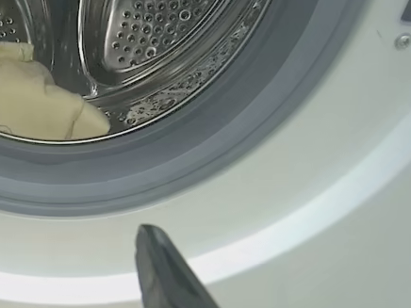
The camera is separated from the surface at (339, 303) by 41 cm.
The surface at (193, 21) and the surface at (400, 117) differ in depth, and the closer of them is the surface at (400, 117).
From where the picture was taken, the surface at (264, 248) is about 37 cm away.
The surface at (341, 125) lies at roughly 33 cm from the camera.
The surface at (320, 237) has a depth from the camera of 36 cm.
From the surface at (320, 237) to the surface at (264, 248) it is 4 cm.
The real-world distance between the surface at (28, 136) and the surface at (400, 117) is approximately 27 cm.
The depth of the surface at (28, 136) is 39 cm.
